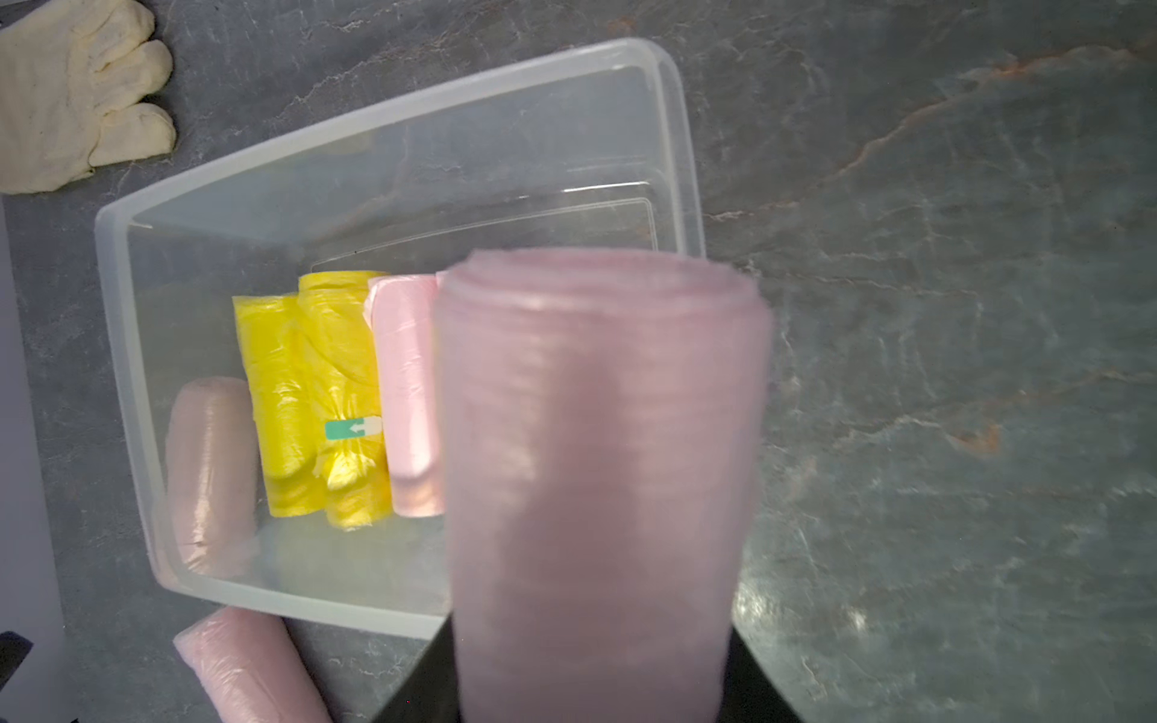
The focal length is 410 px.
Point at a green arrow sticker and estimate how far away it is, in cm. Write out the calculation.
Location: (367, 425)
Endpoints: (324, 431), (381, 425)
Apparent span = √((381 - 324)² + (431 - 425)²) = 57 px
Physical span ≈ 3.0 cm
Depth = focal length × physical span / apparent span = 410 × 3.0 / 57 = 21.6 cm
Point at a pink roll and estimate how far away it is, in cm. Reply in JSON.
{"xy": [238, 651], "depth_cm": 29.2}
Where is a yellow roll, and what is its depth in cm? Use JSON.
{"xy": [291, 435], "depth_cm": 23.2}
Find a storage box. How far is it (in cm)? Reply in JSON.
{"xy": [540, 152], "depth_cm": 22.7}
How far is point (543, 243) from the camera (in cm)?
23.1
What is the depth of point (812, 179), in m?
0.191
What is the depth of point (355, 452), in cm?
22.4
